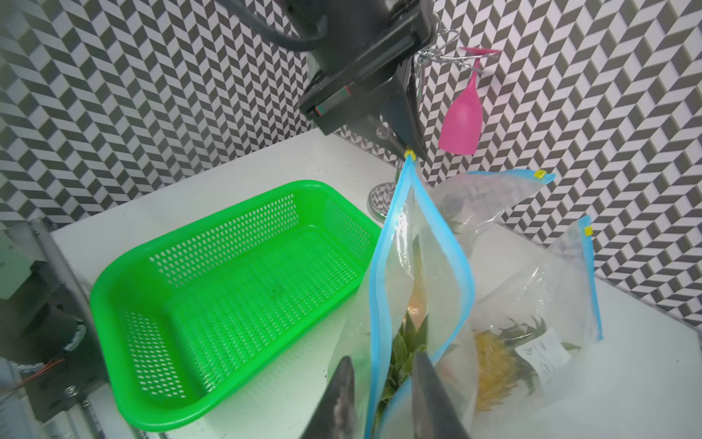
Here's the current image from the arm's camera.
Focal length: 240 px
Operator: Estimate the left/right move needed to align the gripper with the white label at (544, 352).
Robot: Right: 0.213 metres
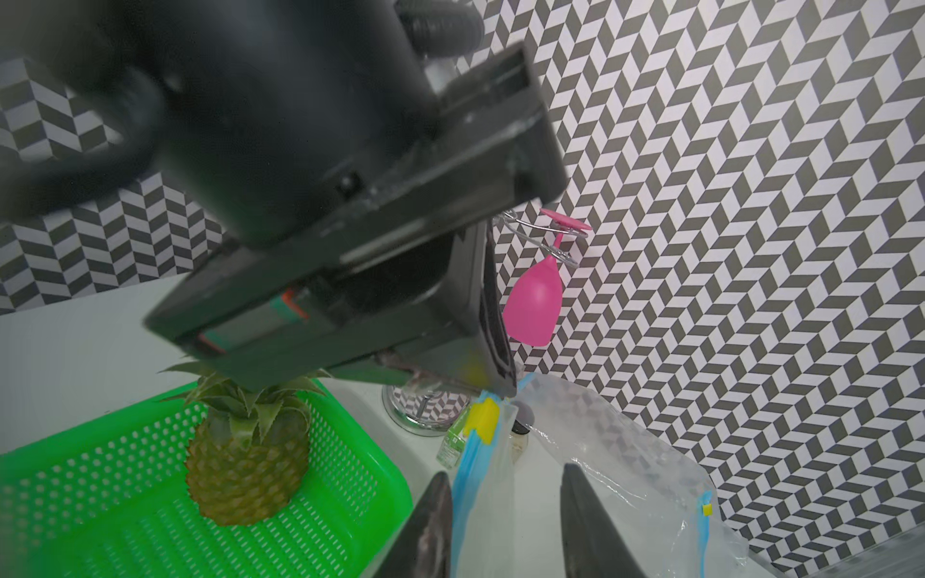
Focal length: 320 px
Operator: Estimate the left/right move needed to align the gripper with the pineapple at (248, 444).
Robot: Left: 0.196 metres
